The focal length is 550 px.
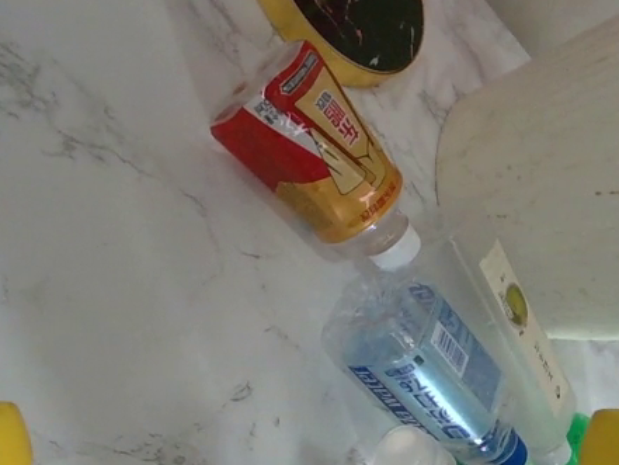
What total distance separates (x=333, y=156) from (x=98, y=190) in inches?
4.30

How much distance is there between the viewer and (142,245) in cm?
25.1

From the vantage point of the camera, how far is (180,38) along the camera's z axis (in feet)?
0.952

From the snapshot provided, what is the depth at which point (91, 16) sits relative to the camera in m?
0.259

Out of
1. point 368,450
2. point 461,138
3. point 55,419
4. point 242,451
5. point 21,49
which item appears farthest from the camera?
point 461,138

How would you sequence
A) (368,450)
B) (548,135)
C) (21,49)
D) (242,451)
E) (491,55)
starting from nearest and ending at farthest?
(21,49) → (242,451) → (368,450) → (548,135) → (491,55)

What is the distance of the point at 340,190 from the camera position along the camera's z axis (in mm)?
276

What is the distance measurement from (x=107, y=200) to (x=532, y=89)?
29.1 centimetres

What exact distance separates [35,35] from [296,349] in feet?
0.641

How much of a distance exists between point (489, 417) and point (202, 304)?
0.174 meters

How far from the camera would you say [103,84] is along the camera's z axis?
0.255m

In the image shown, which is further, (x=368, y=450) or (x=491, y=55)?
(x=491, y=55)

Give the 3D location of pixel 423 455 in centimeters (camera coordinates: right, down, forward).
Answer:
(6.2, 12.2, 29.3)

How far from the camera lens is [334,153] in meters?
0.268

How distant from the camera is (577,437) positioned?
42.1 cm

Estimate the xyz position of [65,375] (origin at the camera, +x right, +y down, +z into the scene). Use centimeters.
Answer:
(-9.8, 5.8, 21.6)

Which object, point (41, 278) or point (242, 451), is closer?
point (41, 278)

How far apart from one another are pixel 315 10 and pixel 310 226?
0.440ft

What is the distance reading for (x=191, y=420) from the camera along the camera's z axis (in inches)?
9.75

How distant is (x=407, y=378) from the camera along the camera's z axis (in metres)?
0.285

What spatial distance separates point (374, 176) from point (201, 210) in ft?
0.291

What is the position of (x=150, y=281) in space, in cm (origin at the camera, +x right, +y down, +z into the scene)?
(-7.3, 2.3, 24.9)
